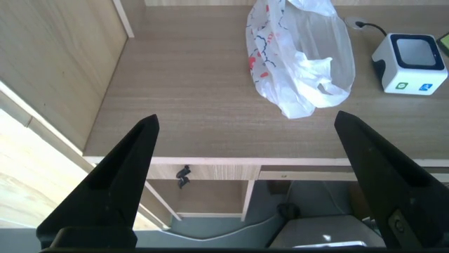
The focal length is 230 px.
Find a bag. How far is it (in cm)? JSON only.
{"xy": [303, 66], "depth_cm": 33.0}
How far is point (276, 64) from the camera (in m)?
0.408
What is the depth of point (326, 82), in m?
0.355
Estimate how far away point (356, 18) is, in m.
0.615
